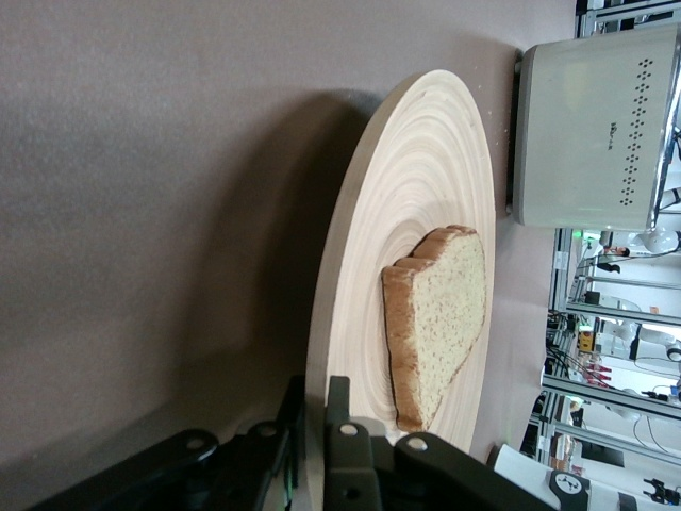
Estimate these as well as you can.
camera depth of the toast at x=437, y=319 (meters):
0.269
lens-to-spot at x=102, y=257 distance (meters):
0.123
which farther the spot at x=313, y=437 vs the spot at x=429, y=131:
spot at x=429, y=131
range offset the spot at x=577, y=176 behind the spot at x=467, y=171 (meters):
0.222
the spot at x=311, y=495 depth (meters):
0.144
measured depth of the spot at x=278, y=88 (meters):
0.178
